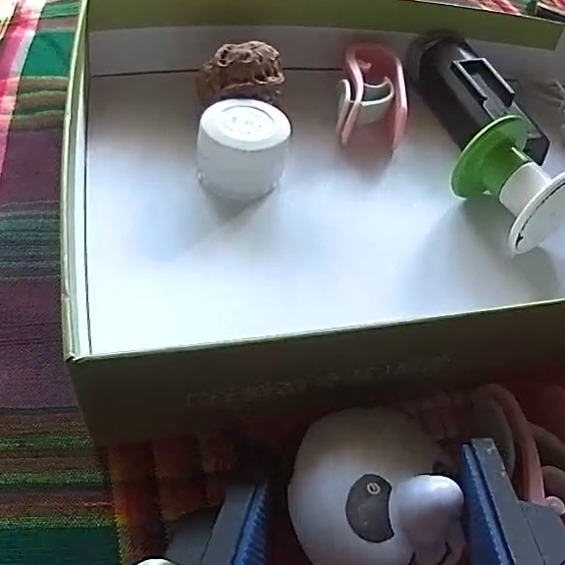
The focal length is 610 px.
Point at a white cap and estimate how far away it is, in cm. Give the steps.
Location: (244, 134)
Endpoints: (198, 139), (285, 157)
Apparent span = √((285 − 198)² + (157 − 139)²) = 89 px
True span ≈ 2.6 cm
Depth = focal length × true span ÷ apparent span = 610 × 2.6 ÷ 89 = 17.8 cm
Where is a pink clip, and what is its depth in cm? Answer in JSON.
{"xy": [375, 77], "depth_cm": 21.2}
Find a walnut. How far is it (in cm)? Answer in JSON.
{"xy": [249, 69], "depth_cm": 17.6}
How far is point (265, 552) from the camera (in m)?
0.107
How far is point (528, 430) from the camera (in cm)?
13.1
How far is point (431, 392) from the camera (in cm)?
14.6
